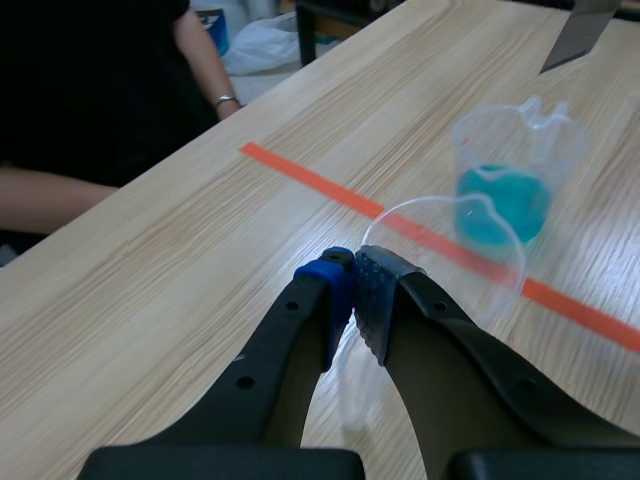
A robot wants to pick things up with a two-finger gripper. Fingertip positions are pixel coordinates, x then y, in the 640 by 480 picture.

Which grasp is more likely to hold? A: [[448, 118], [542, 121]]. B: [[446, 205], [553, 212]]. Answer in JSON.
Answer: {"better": "B", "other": "slips"}

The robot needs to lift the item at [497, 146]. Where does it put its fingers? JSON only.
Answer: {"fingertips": [[446, 179], [552, 196]]}

